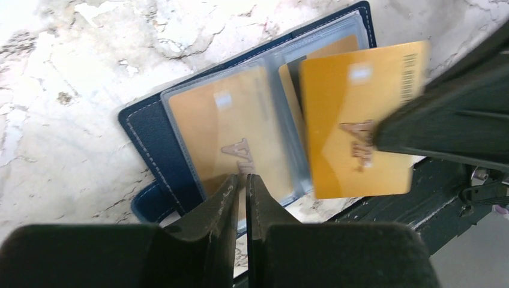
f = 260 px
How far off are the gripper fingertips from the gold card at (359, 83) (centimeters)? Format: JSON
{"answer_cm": 7.9}
